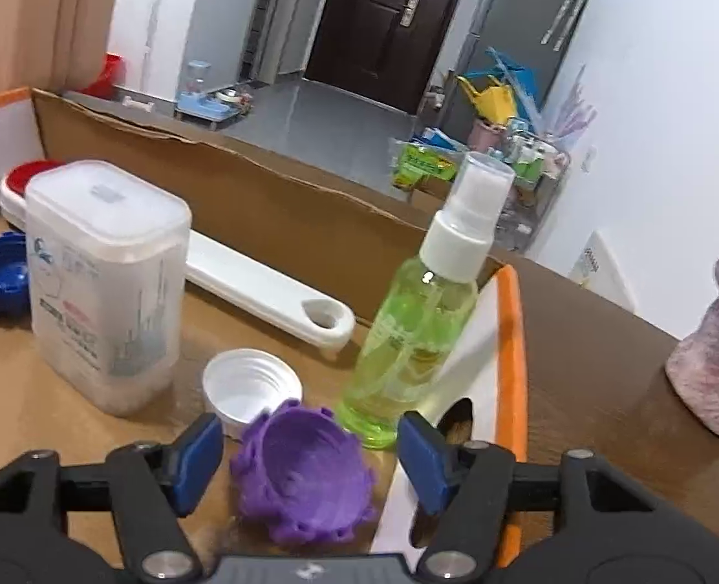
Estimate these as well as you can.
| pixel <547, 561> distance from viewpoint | 5 centimetres. |
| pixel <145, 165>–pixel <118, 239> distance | 14 centimetres. |
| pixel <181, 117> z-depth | 251 centimetres. |
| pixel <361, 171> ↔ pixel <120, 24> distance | 170 centimetres. |
